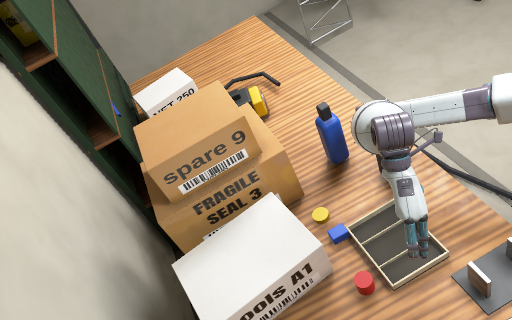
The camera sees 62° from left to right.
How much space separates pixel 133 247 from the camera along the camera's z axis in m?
2.091

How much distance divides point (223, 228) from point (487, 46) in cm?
266.5

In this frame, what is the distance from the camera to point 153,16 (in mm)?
4321

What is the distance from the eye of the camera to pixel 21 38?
1.976 metres

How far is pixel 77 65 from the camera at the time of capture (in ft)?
7.040

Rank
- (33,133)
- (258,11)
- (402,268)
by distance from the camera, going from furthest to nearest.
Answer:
(258,11)
(33,133)
(402,268)

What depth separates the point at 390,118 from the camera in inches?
37.18

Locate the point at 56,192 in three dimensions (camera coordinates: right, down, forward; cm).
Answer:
(-74.3, 12.1, 159.3)

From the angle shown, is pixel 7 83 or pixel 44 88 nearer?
pixel 7 83

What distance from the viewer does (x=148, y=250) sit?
2.303m

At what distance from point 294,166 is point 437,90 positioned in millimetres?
1729

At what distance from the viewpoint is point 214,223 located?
5.058ft

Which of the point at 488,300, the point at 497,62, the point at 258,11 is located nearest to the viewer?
the point at 488,300

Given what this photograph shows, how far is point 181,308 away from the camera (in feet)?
7.514

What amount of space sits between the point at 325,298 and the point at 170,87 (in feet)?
4.679

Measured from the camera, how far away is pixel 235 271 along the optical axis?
1.321m

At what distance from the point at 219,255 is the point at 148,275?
0.836 metres

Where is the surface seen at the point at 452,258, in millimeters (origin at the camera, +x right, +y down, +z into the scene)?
(588, 295, 1278)

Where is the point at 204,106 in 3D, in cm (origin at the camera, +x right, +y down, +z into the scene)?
(-18.0, -18.7, 149.1)

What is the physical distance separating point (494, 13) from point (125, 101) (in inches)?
113.40

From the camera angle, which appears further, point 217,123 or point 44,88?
point 44,88

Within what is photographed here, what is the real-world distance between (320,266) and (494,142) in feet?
5.776

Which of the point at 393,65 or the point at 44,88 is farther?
the point at 393,65
